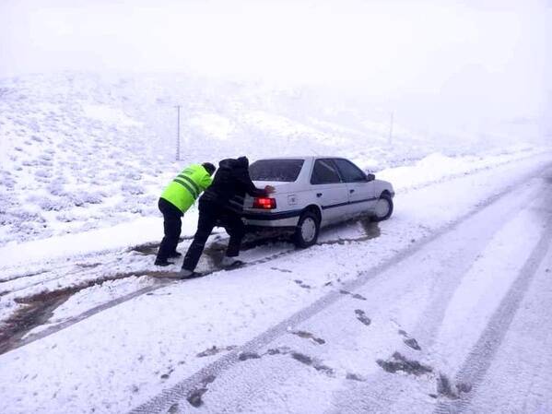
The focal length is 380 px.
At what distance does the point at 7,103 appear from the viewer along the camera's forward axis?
27670 mm

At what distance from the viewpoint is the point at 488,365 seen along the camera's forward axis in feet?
10.1

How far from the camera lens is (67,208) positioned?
10.4 m

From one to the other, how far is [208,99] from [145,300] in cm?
5028

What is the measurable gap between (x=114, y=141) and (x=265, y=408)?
26.9m

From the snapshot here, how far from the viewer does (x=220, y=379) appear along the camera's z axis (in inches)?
112

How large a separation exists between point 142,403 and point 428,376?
6.90 feet

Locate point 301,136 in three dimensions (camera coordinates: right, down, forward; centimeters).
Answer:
(276, -760, 4099)

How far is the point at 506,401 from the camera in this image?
2656 mm

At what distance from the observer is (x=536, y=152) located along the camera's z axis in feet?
111

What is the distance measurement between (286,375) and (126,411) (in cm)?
113

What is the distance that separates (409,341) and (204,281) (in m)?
2.53

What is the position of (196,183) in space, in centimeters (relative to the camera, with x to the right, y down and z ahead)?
(-110, -32, 530)

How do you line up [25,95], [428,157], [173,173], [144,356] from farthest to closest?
[25,95], [428,157], [173,173], [144,356]

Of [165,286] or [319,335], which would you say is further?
[165,286]

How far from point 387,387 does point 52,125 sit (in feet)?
90.1

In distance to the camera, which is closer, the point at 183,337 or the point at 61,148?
the point at 183,337

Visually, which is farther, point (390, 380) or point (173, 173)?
point (173, 173)

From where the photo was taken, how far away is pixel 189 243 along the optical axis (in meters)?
6.66

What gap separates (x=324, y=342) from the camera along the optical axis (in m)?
3.35

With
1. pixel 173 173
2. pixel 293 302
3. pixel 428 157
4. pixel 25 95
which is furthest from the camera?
pixel 25 95

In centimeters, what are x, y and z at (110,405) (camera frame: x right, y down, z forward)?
(-113, 135, 260)

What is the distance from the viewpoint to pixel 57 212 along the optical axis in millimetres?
10017
